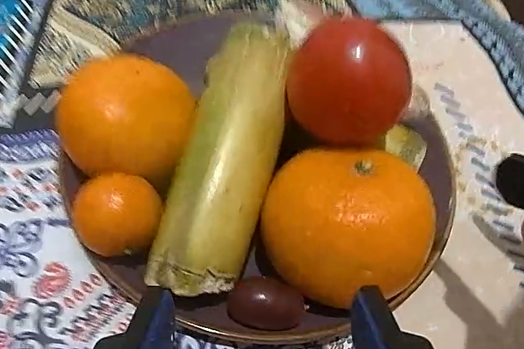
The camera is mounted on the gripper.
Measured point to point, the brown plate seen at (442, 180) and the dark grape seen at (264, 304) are 11.5 cm apart.
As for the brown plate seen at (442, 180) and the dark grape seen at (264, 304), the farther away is the brown plate.
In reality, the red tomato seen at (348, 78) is 4.5 cm wide.
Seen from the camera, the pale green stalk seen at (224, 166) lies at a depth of 15.7 cm.
